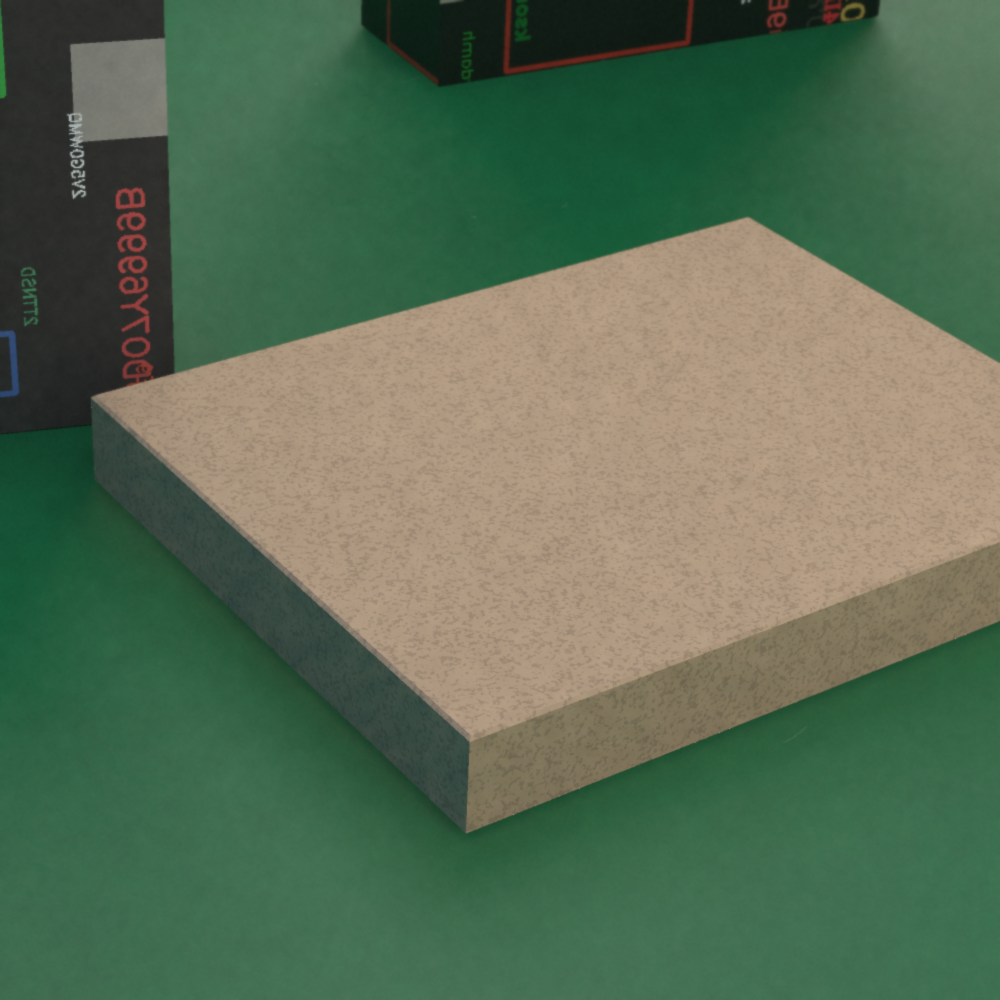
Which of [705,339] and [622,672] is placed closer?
[622,672]

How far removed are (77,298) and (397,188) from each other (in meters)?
0.169

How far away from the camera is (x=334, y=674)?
0.539m

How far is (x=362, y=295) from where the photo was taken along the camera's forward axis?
0.709 metres

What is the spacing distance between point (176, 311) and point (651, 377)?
0.144 metres

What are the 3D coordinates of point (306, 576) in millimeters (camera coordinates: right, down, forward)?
(-40, 16, 544)

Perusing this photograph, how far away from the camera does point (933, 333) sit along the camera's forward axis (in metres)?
0.650

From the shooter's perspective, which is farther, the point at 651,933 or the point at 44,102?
the point at 44,102

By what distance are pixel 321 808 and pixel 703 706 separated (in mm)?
81

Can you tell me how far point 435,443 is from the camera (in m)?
0.594

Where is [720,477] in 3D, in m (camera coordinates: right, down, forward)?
(0.050, -0.005, 0.585)

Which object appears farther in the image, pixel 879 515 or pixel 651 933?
pixel 879 515

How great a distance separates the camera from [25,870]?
19.51 inches

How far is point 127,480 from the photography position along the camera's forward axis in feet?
1.976

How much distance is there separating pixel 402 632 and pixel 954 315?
0.810 ft

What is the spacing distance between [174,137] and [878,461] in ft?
0.959

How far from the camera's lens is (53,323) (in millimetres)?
624

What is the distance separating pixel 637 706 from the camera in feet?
1.712

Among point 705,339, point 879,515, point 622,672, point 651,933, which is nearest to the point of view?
point 651,933

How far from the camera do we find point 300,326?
2.270 ft

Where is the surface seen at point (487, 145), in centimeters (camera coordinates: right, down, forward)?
(-0.4, -10.9, 80.0)

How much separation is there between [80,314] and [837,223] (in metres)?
0.244

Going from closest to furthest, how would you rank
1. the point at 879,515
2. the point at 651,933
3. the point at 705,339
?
the point at 651,933
the point at 879,515
the point at 705,339
